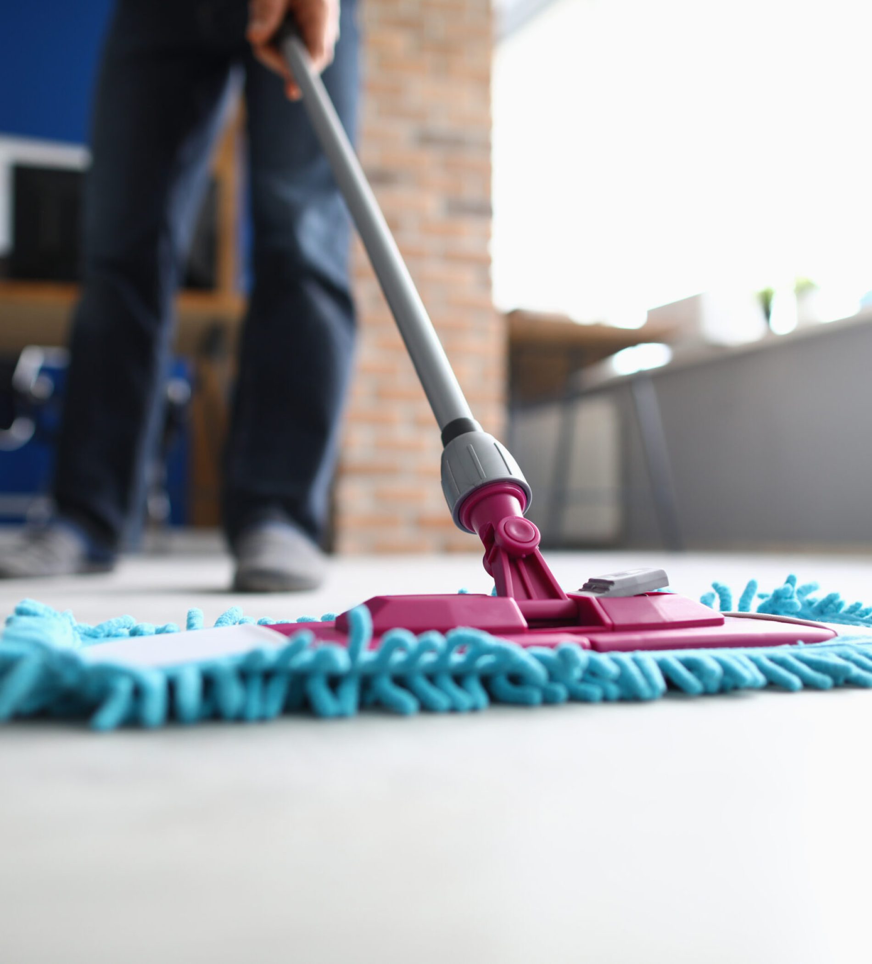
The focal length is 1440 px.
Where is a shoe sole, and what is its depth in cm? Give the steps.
Location: (273, 582)
Endpoints: (233, 581), (320, 583)
Size in the image = √((320 − 233)² + (583 − 581)²) = 87 px
Physical size ≈ 10.5 cm
Depth = focal length × physical size ÷ size in the image = 1440 × 10.5 ÷ 87 = 173.8 cm
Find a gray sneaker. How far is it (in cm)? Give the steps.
Location: (276, 560)
Endpoints: (236, 556), (326, 564)
Size in the image = √((326 − 236)² + (564 − 556)²) = 90 px
Physical size ≈ 11.2 cm
Depth = focal length × physical size ÷ size in the image = 1440 × 11.2 ÷ 90 = 179.2 cm
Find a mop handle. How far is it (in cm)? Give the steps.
Location: (382, 247)
Endpoints: (286, 21), (460, 432)
Size in the image = √((460 − 286)² + (432 − 21)²) = 446 px
Physical size ≈ 43.8 cm
Depth = focal length × physical size ÷ size in the image = 1440 × 43.8 ÷ 446 = 141.4 cm
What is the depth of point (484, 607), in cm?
105.5
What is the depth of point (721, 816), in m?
0.851
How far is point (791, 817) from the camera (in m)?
0.853
